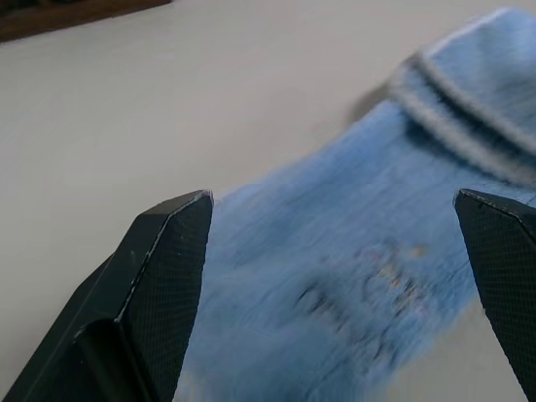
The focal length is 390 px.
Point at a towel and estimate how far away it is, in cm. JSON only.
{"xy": [339, 271], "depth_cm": 15.1}
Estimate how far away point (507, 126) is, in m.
0.196
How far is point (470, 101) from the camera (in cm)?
21.1
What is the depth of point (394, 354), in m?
0.130
